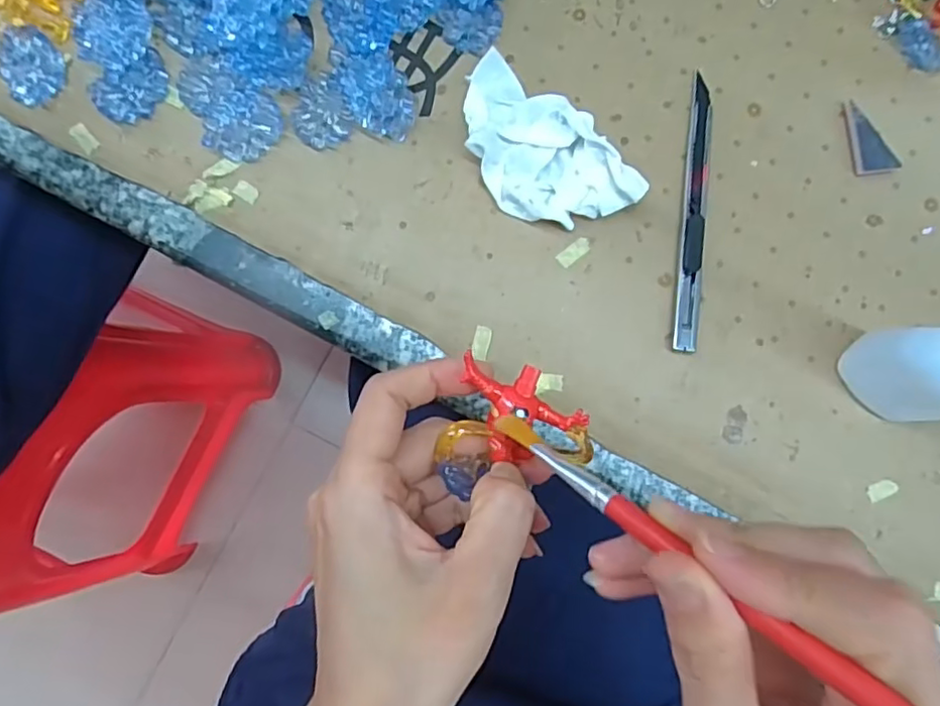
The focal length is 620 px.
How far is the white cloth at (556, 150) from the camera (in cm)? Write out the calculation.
Endpoints: (467, 78), (641, 199)
Real size: about 10.0 cm
Apparent size = sqrt((641 - 467)^2 + (199 - 78)^2) = 212 px
Distance from the camera = focal length * real size / apparent size = 620 * 10.0 / 212 = 29.2 cm
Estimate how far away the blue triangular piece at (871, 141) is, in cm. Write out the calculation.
Endpoints: (849, 100), (863, 176)
Real size: about 3.9 cm
Apparent size = sqrt((863 - 849)^2 + (176 - 100)^2) = 77 px
Distance from the camera = focal length * real size / apparent size = 620 * 3.9 / 77 = 31.4 cm
